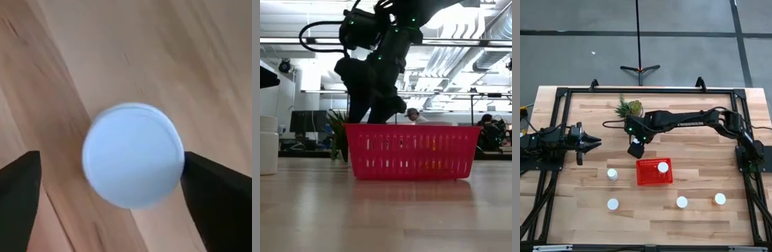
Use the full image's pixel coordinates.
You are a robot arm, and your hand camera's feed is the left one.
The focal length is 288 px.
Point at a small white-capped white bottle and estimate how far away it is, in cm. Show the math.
Position in the image: (133, 155)
Edge pixels: (109, 108), (155, 203)
Span in pixels = √((155 − 109)² + (203 − 108)²) = 106 px
True span ≈ 3.6 cm
Depth = focal length × true span / span in pixels = 288 × 3.6 / 106 = 9.8 cm
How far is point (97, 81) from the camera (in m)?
0.173
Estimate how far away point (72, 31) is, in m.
0.175
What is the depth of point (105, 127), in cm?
9.6
